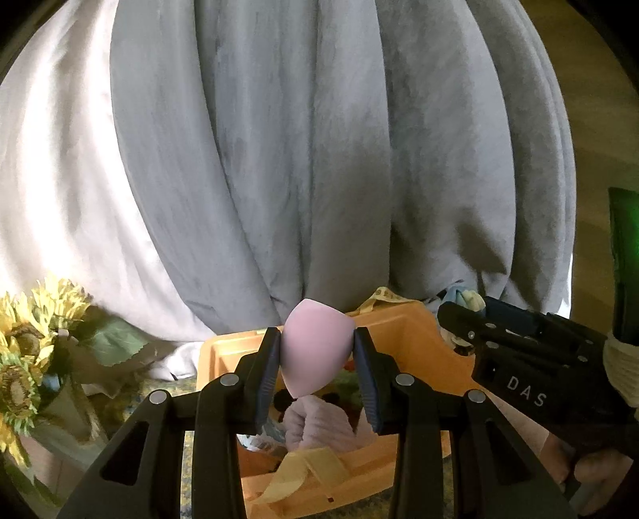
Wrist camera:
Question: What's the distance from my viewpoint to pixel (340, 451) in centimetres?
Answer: 17.1

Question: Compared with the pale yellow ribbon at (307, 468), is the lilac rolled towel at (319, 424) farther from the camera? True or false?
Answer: True.

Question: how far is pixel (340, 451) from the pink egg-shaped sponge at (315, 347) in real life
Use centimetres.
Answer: 13.9

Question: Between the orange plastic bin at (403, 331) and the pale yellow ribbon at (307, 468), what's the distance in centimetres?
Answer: 25.6

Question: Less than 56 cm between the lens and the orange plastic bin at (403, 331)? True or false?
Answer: True.

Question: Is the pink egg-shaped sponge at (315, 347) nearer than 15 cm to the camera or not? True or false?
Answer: True.

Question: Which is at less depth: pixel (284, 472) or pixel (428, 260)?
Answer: pixel (284, 472)

